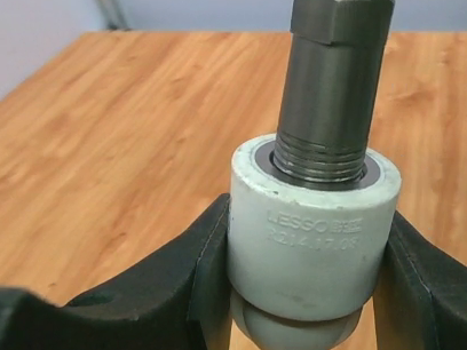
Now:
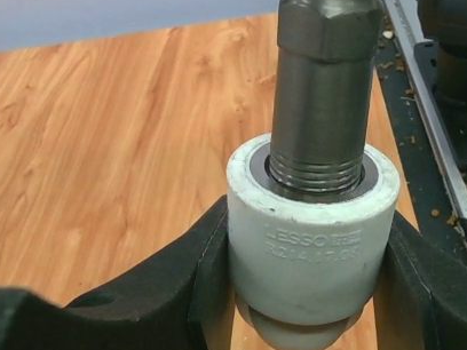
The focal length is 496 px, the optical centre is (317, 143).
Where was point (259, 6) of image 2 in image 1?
[416, 22]
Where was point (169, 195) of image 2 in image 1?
hidden
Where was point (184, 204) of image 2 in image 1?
hidden
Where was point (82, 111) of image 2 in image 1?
[235, 95]
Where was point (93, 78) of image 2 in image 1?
[250, 67]
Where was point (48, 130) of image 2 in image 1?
[204, 107]
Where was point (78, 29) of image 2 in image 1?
[248, 21]
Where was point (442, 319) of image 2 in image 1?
on the gripper
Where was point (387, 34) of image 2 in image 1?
out of view
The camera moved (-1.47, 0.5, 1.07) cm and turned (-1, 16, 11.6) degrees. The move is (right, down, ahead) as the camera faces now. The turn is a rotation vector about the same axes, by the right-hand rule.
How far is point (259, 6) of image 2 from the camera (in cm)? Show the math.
Match in image 1: (416, 22)
Lens distortion: small
Corrected for the turn = (416, 22) rotated by (1, -16, -11.6) degrees = (250, 11)
Disparity in x = 250 - 259 = -9 px, too small to triangulate
Depth ≈ 76.1 cm
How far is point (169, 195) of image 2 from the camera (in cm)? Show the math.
Match in image 1: hidden, so can't triangulate
Depth ≈ 45.4 cm
